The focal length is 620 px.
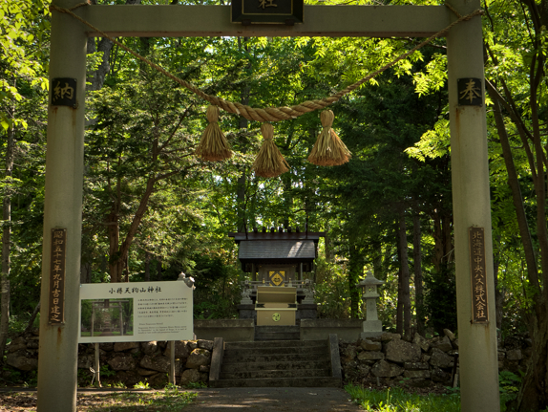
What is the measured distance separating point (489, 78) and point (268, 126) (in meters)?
2.77

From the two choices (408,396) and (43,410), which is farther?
(408,396)

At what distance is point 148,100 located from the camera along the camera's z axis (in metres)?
12.0

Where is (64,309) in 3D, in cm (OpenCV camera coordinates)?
(-153, 75, 453)

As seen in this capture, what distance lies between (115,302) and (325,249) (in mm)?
21009

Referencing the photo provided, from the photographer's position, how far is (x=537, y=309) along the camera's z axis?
23.0 ft

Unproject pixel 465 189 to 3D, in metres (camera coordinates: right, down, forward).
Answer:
(1.43, -0.12, 4.58)

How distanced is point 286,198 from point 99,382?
43.8 ft

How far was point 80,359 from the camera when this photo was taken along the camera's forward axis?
1231 centimetres

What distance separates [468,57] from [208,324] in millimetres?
11443

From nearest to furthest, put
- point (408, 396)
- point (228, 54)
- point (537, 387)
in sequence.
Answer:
point (537, 387), point (408, 396), point (228, 54)

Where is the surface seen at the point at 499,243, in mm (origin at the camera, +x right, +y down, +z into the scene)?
(4884, 803, 13290)

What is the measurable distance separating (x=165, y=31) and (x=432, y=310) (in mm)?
11230

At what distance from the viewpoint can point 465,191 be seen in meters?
4.58

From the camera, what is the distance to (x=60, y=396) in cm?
448

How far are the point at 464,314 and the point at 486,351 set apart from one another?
301 mm

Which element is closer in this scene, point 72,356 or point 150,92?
point 72,356

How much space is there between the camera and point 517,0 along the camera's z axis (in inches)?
295

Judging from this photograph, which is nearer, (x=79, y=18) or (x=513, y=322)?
(x=79, y=18)

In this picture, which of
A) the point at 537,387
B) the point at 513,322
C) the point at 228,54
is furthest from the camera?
the point at 228,54

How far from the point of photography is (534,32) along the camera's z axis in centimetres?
784

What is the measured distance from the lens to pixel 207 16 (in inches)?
189

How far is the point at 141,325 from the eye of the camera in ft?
27.6
